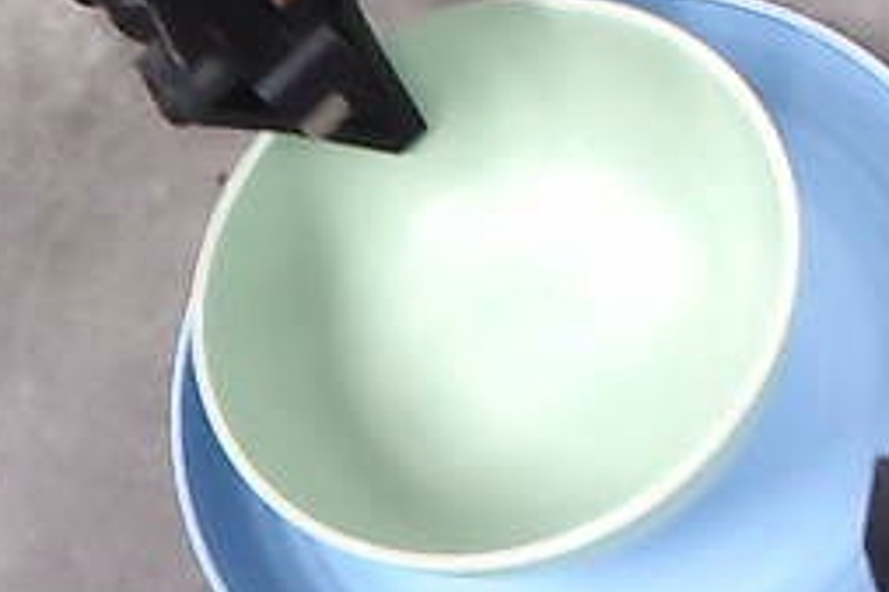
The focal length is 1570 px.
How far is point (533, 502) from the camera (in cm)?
35.5
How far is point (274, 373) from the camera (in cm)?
37.3
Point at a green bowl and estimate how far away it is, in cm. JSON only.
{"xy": [481, 341], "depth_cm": 38.4}
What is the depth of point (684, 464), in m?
0.312
